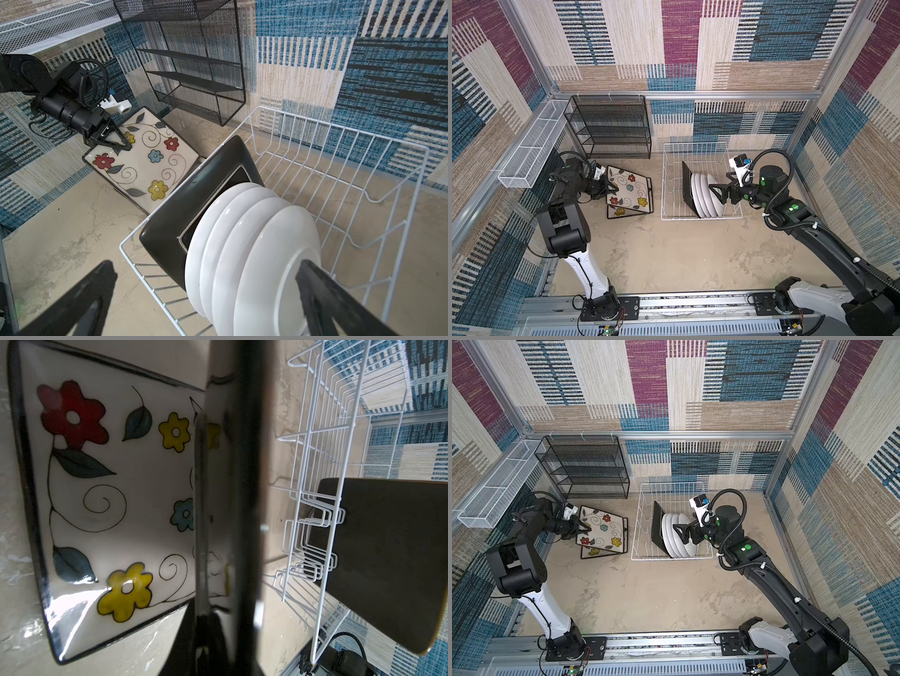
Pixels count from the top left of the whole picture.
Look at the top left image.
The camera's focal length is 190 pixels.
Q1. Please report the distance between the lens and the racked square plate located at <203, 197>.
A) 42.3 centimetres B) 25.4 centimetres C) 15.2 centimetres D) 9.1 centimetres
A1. B)

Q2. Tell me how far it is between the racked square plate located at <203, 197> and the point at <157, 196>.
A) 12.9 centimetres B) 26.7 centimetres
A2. B)

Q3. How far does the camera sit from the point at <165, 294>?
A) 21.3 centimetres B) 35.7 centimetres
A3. B)

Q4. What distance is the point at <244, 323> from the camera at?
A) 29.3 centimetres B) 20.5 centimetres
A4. B)

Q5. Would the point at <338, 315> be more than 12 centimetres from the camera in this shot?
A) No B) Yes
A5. A)

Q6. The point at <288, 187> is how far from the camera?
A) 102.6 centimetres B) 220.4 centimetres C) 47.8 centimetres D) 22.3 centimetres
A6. C)

